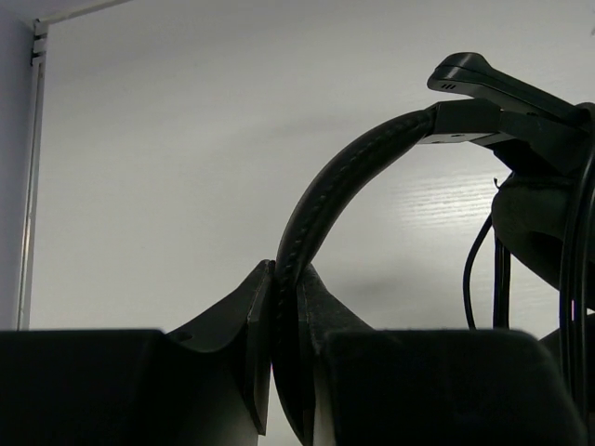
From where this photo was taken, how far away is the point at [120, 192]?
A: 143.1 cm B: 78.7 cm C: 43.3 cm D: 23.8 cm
C
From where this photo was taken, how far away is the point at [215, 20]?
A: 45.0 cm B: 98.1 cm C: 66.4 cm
A
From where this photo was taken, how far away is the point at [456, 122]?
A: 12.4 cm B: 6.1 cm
A
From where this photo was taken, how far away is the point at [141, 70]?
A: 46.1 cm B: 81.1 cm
A
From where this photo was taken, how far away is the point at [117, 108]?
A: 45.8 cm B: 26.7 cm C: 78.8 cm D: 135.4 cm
A
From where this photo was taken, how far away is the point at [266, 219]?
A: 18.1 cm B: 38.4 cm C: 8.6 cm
B
